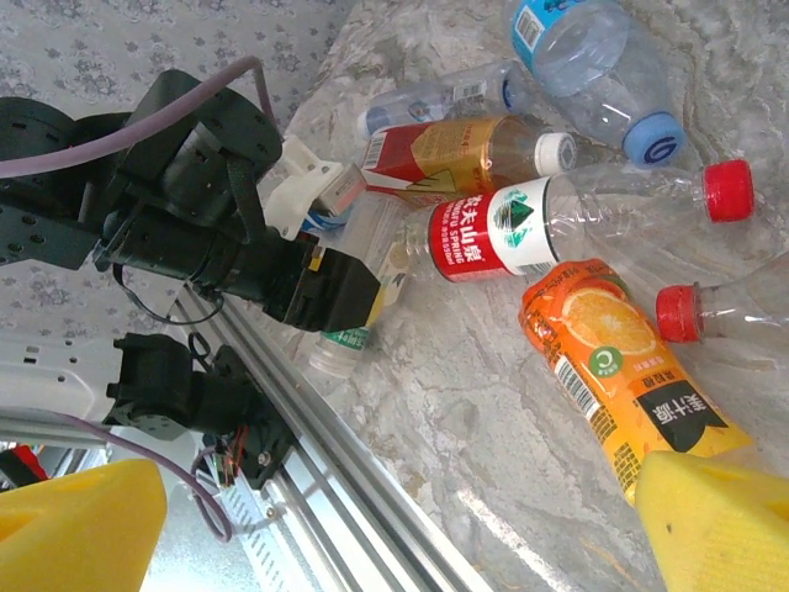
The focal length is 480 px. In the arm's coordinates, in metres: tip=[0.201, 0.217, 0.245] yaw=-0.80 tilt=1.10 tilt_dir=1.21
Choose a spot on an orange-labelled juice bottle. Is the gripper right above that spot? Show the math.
Orange-labelled juice bottle: pixel (610, 358)
Where the gripper would land: (683, 522)
Gap right in the picture ≈ 0.000 m
Gap up in the picture ≈ 0.074 m
Picture right, in the arm's axes = (cos(yaw), sin(yaw)) = (cos(-0.80), sin(-0.80)) = (0.697, -0.717)
Picture up, in the arm's axes = (-sin(yaw), cos(yaw)) = (0.717, 0.697)
Move = gap right * picture right + gap up * picture up = 0.000 * (0.697, -0.717) + 0.074 * (0.717, 0.697) = (0.053, 0.052) m
Goal = tip + move = (0.201, 0.217) + (0.053, 0.052) = (0.254, 0.269) m
Length of the move = sqrt(0.053^2 + 0.052^2) = 0.074 m
Lined up (within 0.02 m)? 0.074 >= 0.02, so no
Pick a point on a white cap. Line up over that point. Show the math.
White cap: pixel (555, 153)
Where the gripper would land: (683, 522)
Gap right in the picture ≈ -0.006 m
Gap up in the picture ≈ 0.225 m
Picture right, in the arm's axes = (cos(yaw), sin(yaw)) = (cos(-0.80), sin(-0.80)) = (0.697, -0.717)
Picture up, in the arm's axes = (-sin(yaw), cos(yaw)) = (0.717, 0.697)
Move = gap right * picture right + gap up * picture up = -0.006 * (0.697, -0.717) + 0.225 * (0.717, 0.697) = (0.157, 0.161) m
Goal = tip + move = (0.201, 0.217) + (0.157, 0.161) = (0.358, 0.378) m
Length of the move = sqrt(0.157^2 + 0.161^2) = 0.225 m
Lined up before the move (within 0.02 m)? 0.225 >= 0.02, so no
